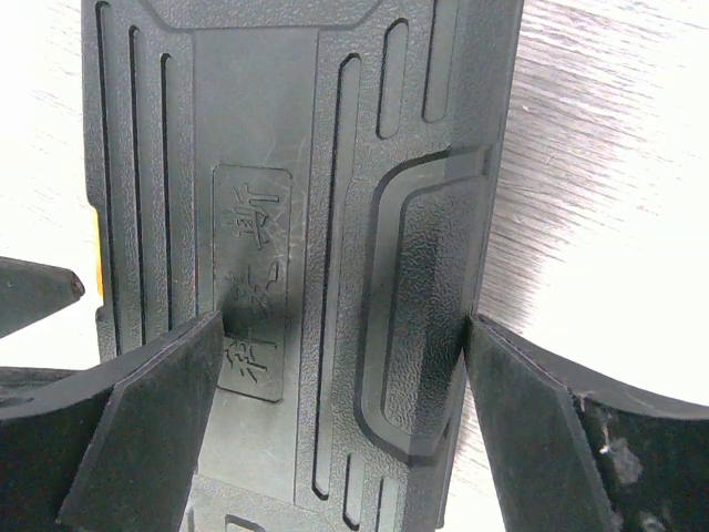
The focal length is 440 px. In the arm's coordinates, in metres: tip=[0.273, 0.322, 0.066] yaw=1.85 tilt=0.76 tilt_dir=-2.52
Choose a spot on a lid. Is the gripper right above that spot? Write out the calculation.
Lid: pixel (299, 166)
Spot straight below the gripper: (342, 323)
Offset right in the picture ≈ -0.006 m
Offset up in the picture ≈ 0.051 m
Picture right, in the arm's axes = (cos(yaw), sin(yaw)) = (cos(1.85), sin(1.85)) = (-0.276, 0.961)
Picture up, in the arm's axes = (-sin(yaw), cos(yaw)) = (-0.961, -0.276)
Move = offset right × picture right + offset up × picture up = -0.006 × (-0.276, 0.961) + 0.051 × (-0.961, -0.276) = (-0.047, -0.020) m
Goal = tip + move = (0.273, 0.322) + (-0.047, -0.020) = (0.226, 0.302) m
Distance to move = √((-0.047)² + (-0.020)²) = 0.051 m
Lined up (within 0.02 m)? 0.051 ≥ 0.02, so no
